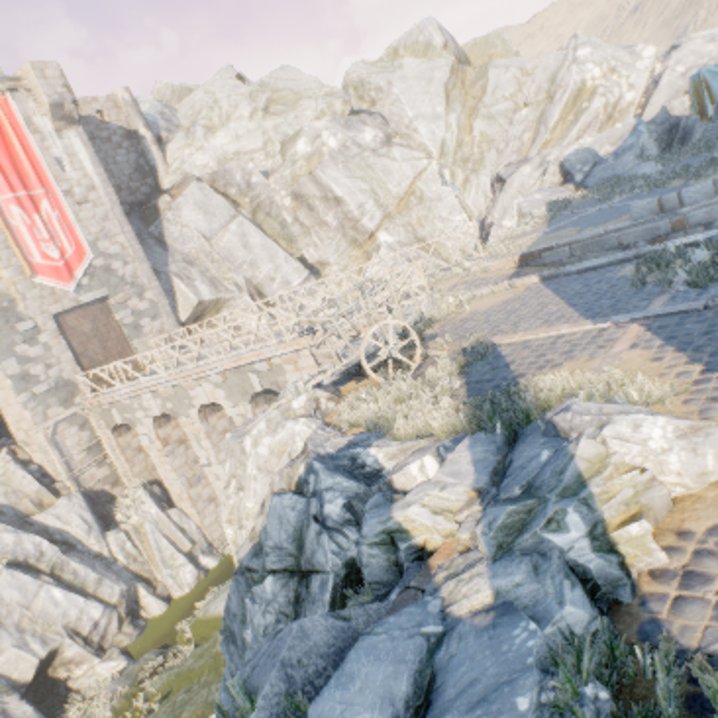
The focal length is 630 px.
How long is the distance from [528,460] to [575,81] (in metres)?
32.2

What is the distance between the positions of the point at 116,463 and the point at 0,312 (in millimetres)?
8022

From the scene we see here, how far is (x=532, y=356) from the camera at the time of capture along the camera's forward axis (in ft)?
32.9

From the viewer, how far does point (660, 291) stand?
10523 millimetres

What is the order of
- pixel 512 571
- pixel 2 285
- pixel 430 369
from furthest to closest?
pixel 2 285 → pixel 430 369 → pixel 512 571

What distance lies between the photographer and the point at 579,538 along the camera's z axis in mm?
4496

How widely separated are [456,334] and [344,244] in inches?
977

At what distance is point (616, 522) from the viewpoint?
4.74 m

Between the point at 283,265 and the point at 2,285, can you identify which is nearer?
the point at 2,285

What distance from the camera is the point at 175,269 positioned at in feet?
114

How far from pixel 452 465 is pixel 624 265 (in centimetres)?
848

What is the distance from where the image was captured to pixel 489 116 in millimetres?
37288

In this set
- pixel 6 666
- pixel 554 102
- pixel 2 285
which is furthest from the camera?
pixel 554 102

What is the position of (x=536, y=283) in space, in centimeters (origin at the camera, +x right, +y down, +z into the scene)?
(428, -182, 1490)

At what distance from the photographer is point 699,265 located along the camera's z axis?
1027cm

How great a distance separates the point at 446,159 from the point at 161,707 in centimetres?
3031

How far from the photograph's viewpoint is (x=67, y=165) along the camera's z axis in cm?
3013

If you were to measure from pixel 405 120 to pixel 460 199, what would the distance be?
20.3ft

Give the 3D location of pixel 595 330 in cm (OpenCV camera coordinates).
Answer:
(382, -47, 996)

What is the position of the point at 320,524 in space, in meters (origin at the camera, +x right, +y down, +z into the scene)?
(-0.44, 1.98, 7.54)

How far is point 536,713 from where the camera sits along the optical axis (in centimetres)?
327

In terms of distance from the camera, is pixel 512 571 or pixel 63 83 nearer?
pixel 512 571

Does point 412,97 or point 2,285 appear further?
point 412,97
